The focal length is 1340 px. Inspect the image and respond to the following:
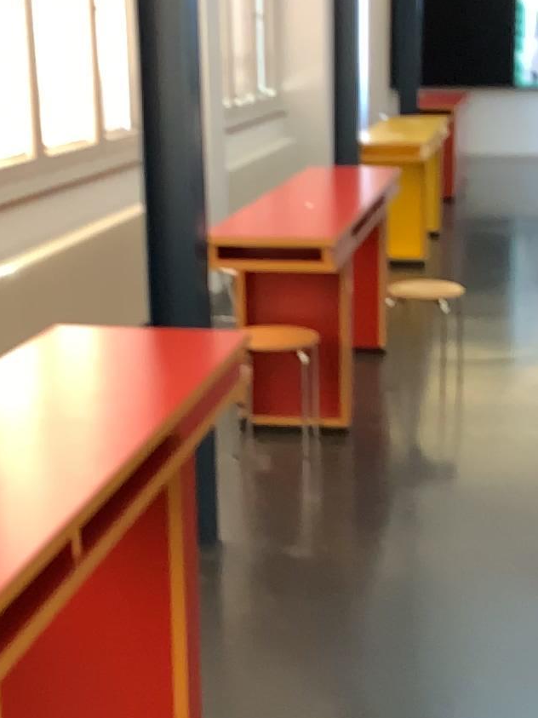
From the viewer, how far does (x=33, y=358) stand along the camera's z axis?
2973 mm

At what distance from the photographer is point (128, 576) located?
2922 mm

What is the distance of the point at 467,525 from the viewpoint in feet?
14.6

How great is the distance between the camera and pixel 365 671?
3483 millimetres

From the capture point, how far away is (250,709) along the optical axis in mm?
3310

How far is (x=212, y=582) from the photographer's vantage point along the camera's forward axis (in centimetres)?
405

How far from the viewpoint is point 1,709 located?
2996 millimetres
